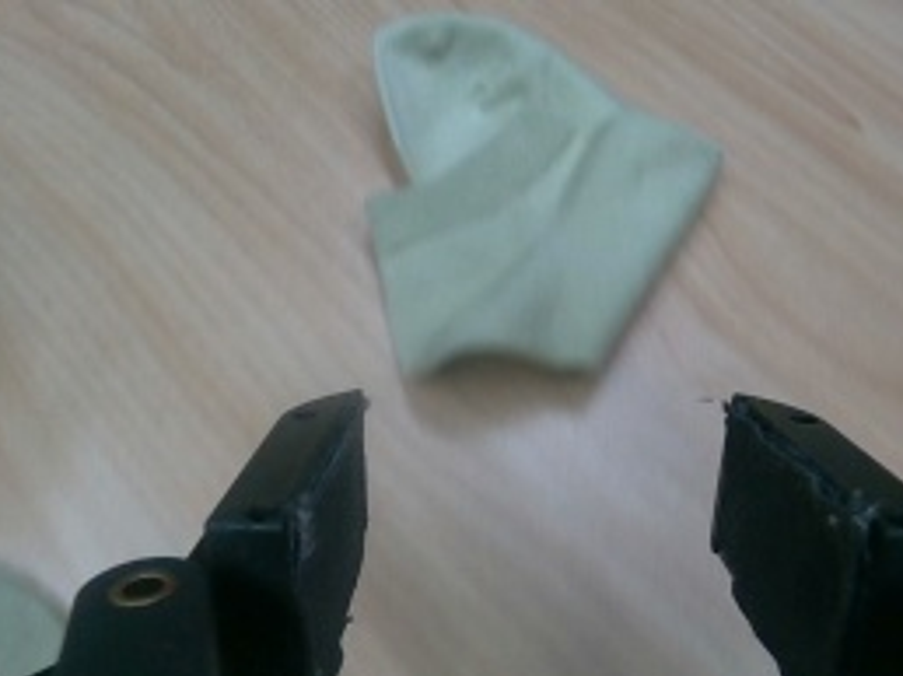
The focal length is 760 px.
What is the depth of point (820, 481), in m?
0.08
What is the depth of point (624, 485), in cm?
19.0
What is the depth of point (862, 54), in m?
0.25
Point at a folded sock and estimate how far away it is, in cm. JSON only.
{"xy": [533, 211], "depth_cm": 22.2}
